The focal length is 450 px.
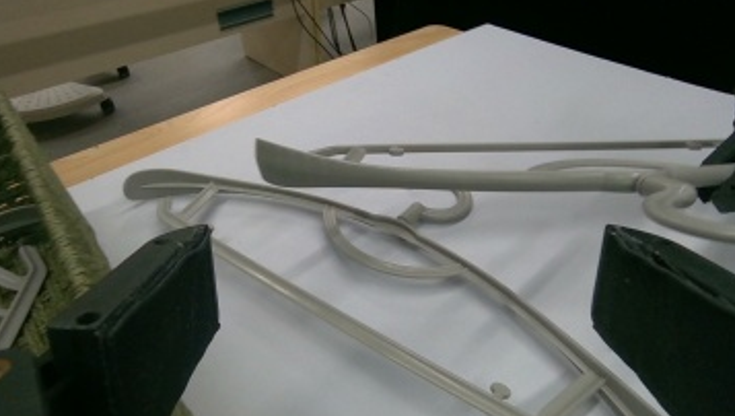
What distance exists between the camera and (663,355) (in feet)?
0.25

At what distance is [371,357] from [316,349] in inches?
1.32

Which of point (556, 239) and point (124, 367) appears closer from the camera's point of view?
point (124, 367)

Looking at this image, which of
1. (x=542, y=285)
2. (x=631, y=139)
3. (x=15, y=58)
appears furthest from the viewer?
(x=15, y=58)

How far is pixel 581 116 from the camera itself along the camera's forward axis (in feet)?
1.58

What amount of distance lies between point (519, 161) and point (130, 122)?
1582 mm

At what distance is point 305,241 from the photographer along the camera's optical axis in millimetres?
334

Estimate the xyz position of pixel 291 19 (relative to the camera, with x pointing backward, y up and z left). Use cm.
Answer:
(-168.3, 70.8, 28.8)

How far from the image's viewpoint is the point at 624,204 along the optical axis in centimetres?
36.9

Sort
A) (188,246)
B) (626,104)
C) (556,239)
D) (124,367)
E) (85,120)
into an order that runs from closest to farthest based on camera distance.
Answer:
(124,367) → (188,246) → (556,239) → (626,104) → (85,120)

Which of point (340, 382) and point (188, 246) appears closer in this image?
point (188, 246)

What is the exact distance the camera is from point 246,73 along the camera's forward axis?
1936 mm

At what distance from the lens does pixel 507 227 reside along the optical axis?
347 millimetres

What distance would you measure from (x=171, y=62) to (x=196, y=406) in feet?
6.91

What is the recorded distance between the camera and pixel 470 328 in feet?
0.90

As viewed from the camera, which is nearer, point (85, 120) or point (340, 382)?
point (340, 382)

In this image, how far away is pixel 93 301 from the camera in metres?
0.07

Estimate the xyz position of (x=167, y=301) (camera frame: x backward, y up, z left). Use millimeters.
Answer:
(-74, -16, 34)

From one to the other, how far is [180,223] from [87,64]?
1.18 m

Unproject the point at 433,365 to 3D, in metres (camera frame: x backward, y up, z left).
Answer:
(-0.237, -0.084, -0.035)

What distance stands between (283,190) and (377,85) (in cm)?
23.8

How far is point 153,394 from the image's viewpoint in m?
0.07

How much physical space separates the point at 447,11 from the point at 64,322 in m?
1.47
